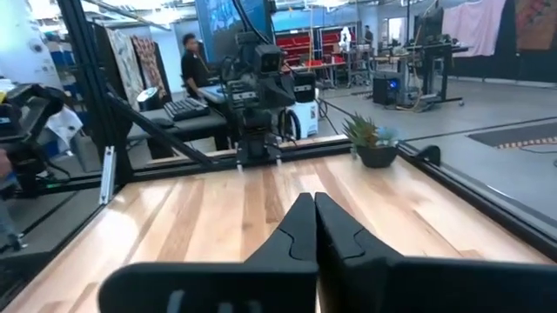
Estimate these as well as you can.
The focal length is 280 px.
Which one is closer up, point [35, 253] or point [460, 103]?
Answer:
point [35, 253]
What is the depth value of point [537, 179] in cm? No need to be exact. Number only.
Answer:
237
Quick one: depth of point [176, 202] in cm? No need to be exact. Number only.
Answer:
63
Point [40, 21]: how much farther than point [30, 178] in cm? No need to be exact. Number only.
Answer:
281
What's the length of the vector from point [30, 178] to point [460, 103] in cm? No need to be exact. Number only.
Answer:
544
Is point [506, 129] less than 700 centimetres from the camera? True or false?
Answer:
true
